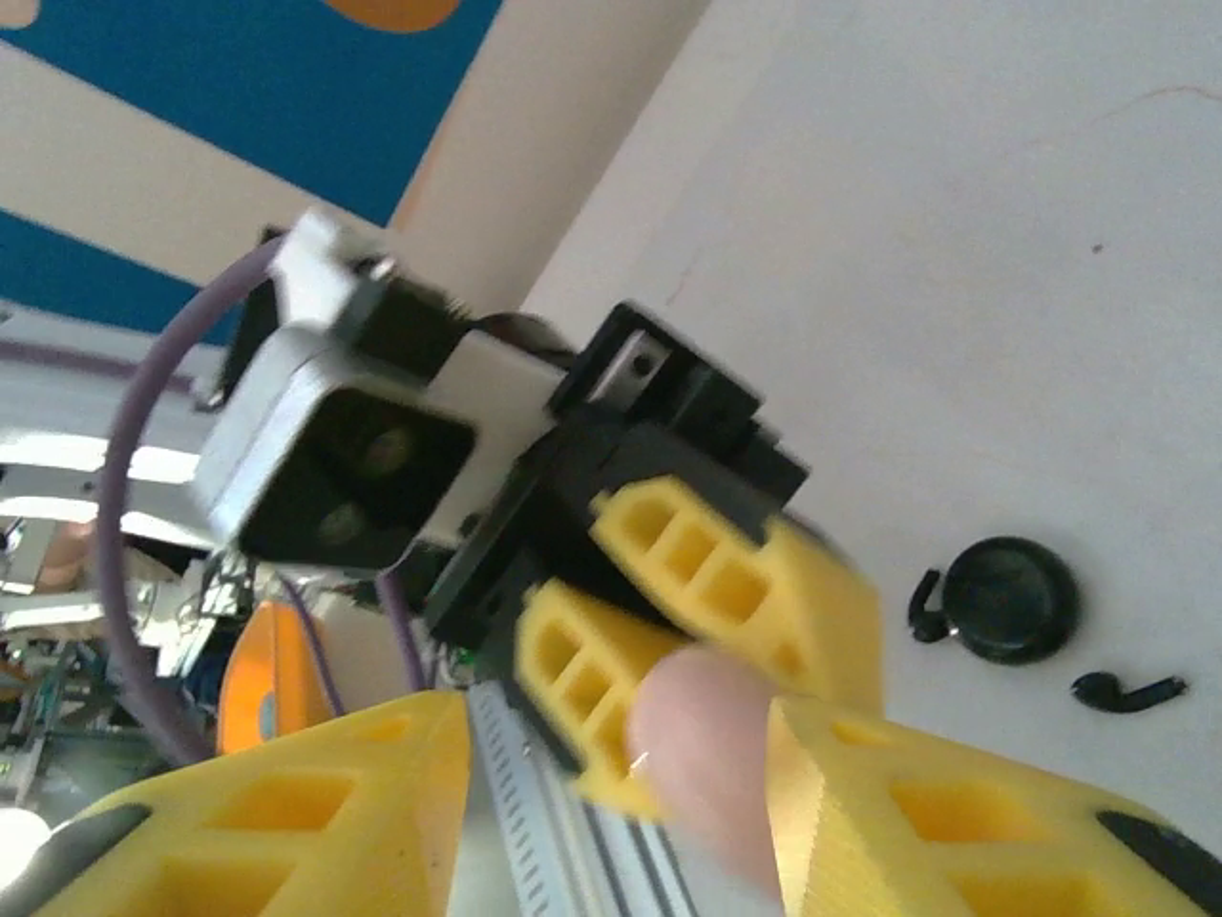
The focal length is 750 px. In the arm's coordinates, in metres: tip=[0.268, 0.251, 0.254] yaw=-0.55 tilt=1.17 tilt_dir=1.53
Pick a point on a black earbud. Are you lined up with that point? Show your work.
Black earbud: pixel (1096, 688)
Where the gripper would land if lowered straight down: (752, 742)
Error right in the image ≈ -0.015 m (measured in the arm's xy plane; from this camera angle, the point appears right of the landing spot)
Error up in the image ≈ 0.033 m
Image right, in the arm's axes = (cos(yaw), sin(yaw)) = (cos(-0.55), sin(-0.55)) = (0.853, -0.523)
Image up, in the arm's axes = (-sin(yaw), cos(yaw)) = (0.523, 0.853)
Move = error right × image right + error up × image up = -0.015 × (0.853, -0.523) + 0.033 × (0.523, 0.853) = (0.004, 0.036) m
New position = tip + move = (0.268, 0.251) + (0.004, 0.036) = (0.272, 0.287) m
Length of the move = √(0.004² + 0.036²) = 0.036 m
Lined up (within 0.02 m)? 0.036 ≥ 0.02, so no
